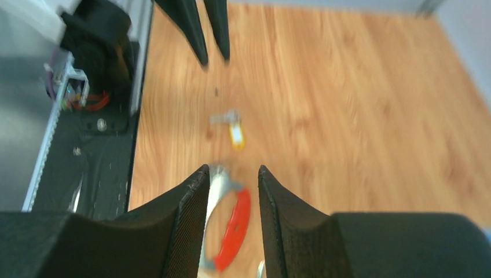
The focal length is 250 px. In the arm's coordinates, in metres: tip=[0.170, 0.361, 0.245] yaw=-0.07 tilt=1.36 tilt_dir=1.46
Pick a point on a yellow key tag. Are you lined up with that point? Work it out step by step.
Yellow key tag: at (235, 128)
Going straight down, the gripper lands at: (214, 227)
Error right in the image ≈ 0.028 m
Error up in the image ≈ 0.158 m
Image right, in the arm's axes = (cos(yaw), sin(yaw)) = (cos(-0.07), sin(-0.07)) = (0.998, -0.070)
Image up, in the arm's axes = (-sin(yaw), cos(yaw)) = (0.070, 0.998)
Move = error right × image right + error up × image up = 0.028 × (0.998, -0.070) + 0.158 × (0.070, 0.998) = (0.039, 0.156) m
New position = tip + move = (0.170, 0.361) + (0.039, 0.156) = (0.209, 0.517) m
Distance to move = √(0.039² + 0.156²) = 0.161 m
Lined up (within 0.02 m)? 0.161 ≥ 0.02, so no
